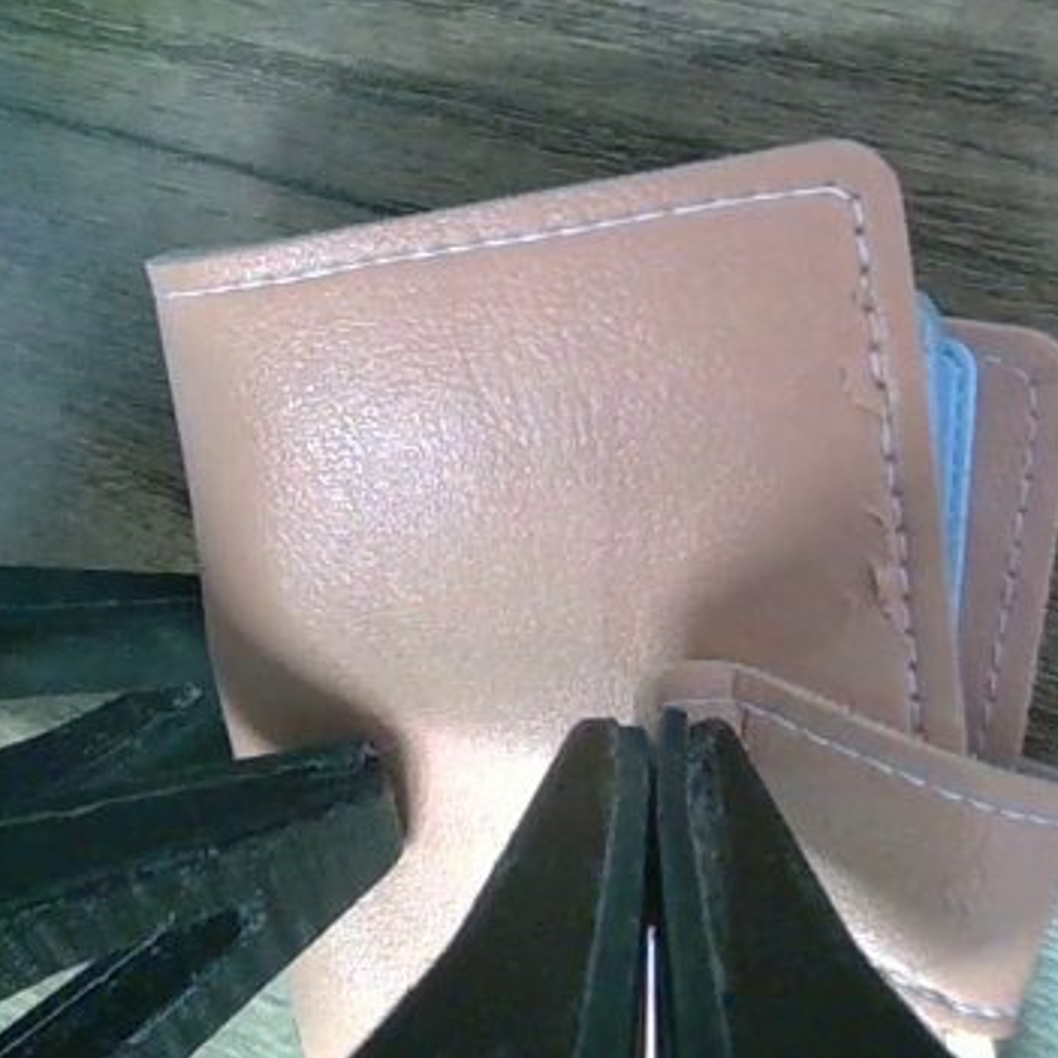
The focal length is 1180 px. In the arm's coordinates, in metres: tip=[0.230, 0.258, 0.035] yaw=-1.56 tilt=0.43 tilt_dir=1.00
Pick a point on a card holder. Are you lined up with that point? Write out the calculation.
Card holder: at (519, 459)
Where the gripper would land: (663, 776)
Gap right in the picture ≈ -0.015 m
Gap up in the picture ≈ 0.025 m
Picture right, in the arm's axes = (cos(yaw), sin(yaw)) = (cos(-1.56), sin(-1.56)) = (0.011, -1.000)
Picture up, in the arm's axes = (-sin(yaw), cos(yaw)) = (1.000, 0.011)
Move = gap right × picture right + gap up × picture up = -0.015 × (0.011, -1.000) + 0.025 × (1.000, 0.011) = (0.025, 0.015) m
New position = tip + move = (0.230, 0.258) + (0.025, 0.015) = (0.255, 0.273) m
Distance to move = √(0.025² + 0.015²) = 0.029 m
Lined up (within 0.02 m)? 0.029 ≥ 0.02, so no
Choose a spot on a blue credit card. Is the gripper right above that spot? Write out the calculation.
Blue credit card: at (941, 459)
Where the gripper would land: (663, 776)
Gap right in the picture ≈ 0.020 m
Gap up in the picture ≈ 0.027 m
Picture right, in the arm's axes = (cos(yaw), sin(yaw)) = (cos(-1.56), sin(-1.56)) = (0.011, -1.000)
Picture up, in the arm's axes = (-sin(yaw), cos(yaw)) = (1.000, 0.011)
Move = gap right × picture right + gap up × picture up = 0.020 × (0.011, -1.000) + 0.027 × (1.000, 0.011) = (0.027, -0.020) m
New position = tip + move = (0.230, 0.258) + (0.027, -0.020) = (0.257, 0.238) m
Distance to move = √(0.027² + (-0.020)²) = 0.034 m
Lined up (within 0.02 m)? 0.034 ≥ 0.02, so no
